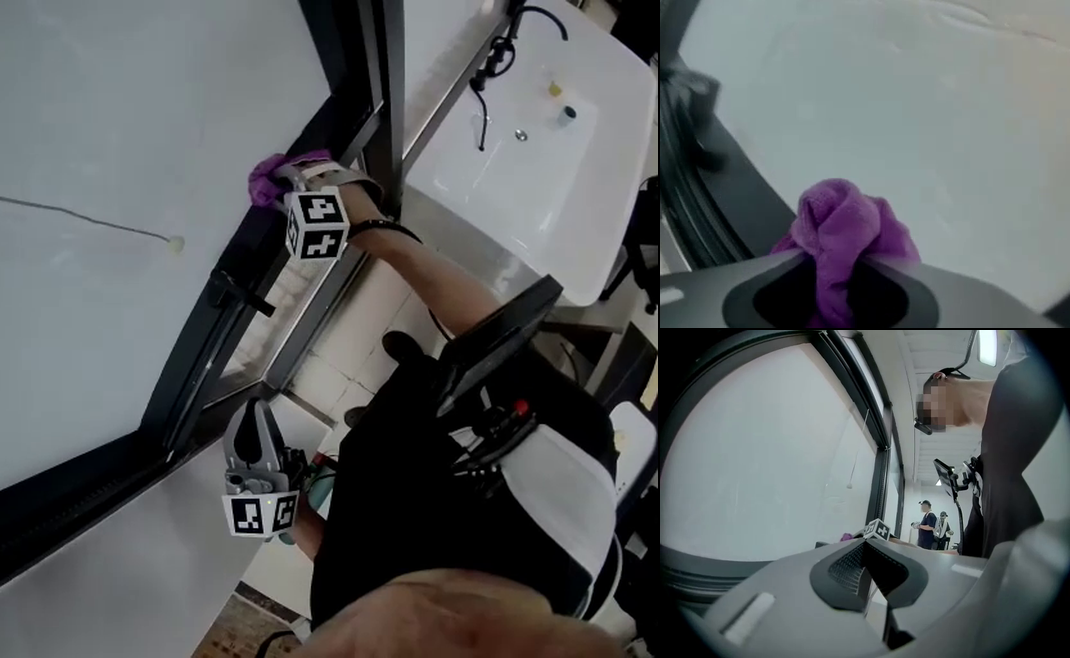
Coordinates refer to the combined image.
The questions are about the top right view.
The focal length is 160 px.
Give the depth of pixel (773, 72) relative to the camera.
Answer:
Roughly 5.4 inches.
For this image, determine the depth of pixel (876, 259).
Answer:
I'd say 2.9 inches.
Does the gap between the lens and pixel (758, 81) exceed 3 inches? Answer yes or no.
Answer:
yes
